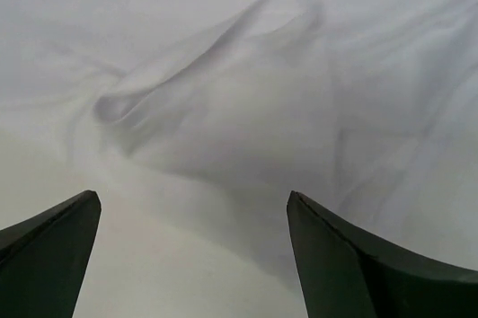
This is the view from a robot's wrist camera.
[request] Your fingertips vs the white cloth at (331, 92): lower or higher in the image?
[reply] lower
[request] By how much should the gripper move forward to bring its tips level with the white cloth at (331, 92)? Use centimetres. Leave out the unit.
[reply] 9.3
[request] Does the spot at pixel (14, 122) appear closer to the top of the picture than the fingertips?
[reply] yes
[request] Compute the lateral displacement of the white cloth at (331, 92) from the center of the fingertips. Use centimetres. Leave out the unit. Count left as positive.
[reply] -8.5
